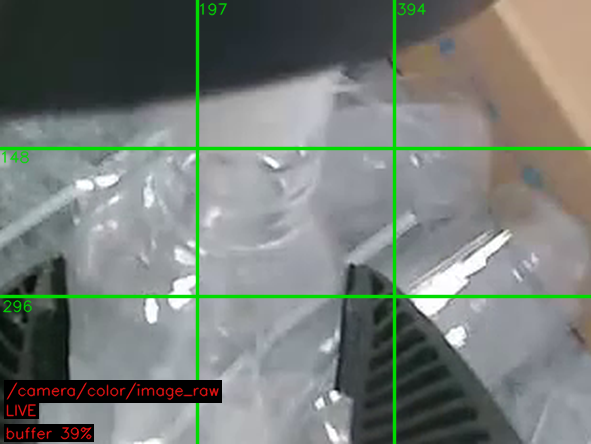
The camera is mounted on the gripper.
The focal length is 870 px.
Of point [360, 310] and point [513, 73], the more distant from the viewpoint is point [513, 73].
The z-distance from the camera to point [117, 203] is 232 mm.
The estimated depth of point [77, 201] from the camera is 235 mm.
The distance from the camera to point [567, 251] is 257 mm.
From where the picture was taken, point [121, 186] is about 235 mm away.
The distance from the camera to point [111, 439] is 224 mm.
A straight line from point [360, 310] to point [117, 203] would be 123 mm long.
